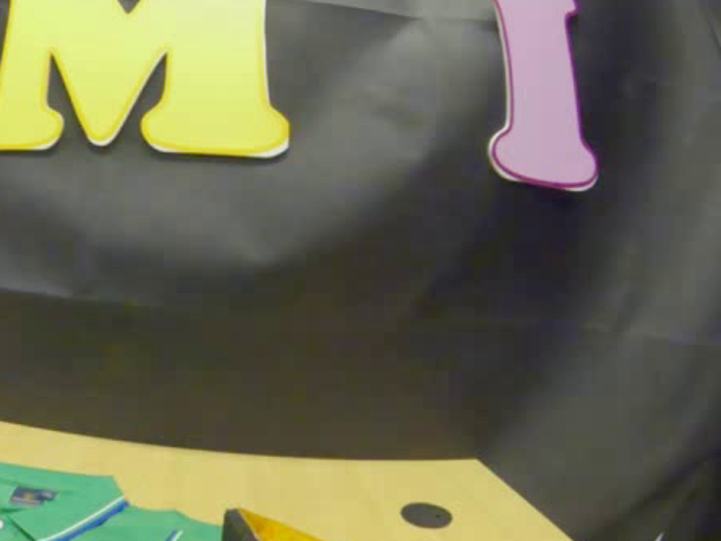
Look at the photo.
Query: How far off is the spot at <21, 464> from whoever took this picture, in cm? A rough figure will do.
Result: It's 39 centimetres away.
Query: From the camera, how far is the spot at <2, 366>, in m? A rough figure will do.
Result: Somewhere near 0.45 metres.
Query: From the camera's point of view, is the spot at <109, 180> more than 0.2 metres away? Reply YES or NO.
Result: YES
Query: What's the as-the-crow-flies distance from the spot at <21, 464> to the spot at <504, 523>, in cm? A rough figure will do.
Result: Around 51 centimetres.
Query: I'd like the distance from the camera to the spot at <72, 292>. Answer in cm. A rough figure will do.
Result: Approximately 46 centimetres.
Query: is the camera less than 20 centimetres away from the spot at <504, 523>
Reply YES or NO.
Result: NO
